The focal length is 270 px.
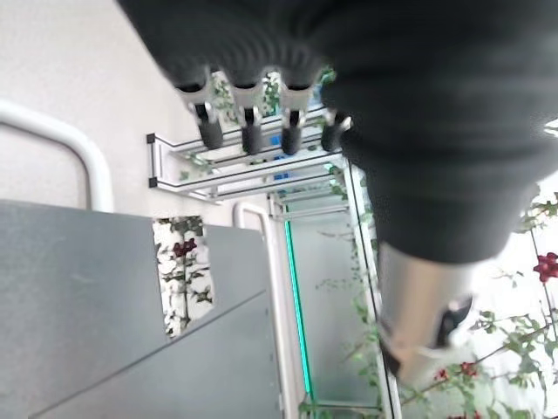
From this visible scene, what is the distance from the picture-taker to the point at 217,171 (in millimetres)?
1295

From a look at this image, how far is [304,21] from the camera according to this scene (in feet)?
0.202

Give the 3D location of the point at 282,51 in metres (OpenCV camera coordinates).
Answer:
(-0.001, -0.050, 0.079)

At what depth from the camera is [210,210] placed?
4.126 ft

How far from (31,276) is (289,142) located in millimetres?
191

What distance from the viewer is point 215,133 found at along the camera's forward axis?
0.157 m

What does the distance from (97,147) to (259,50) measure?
82.0cm

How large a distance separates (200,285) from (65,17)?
88.0cm

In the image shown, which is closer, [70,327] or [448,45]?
[448,45]

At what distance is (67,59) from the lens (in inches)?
28.31

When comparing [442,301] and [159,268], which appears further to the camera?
[159,268]

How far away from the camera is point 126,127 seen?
873mm

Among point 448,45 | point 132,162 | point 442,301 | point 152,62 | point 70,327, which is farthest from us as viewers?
point 152,62

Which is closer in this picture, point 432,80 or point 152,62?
point 432,80

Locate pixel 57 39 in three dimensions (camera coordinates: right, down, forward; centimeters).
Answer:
(-58.5, -47.4, 70.0)

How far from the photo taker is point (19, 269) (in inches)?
6.91

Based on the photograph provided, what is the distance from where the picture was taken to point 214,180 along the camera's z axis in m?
1.053

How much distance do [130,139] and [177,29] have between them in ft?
3.126

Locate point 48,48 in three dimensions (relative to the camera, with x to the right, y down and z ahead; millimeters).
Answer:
(-585, -435, 673)

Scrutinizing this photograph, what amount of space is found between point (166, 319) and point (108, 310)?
7.6 cm

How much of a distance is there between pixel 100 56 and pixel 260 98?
0.975 meters

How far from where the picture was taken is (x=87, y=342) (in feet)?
0.696

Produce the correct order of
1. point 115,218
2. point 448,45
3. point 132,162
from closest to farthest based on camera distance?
point 448,45 < point 115,218 < point 132,162
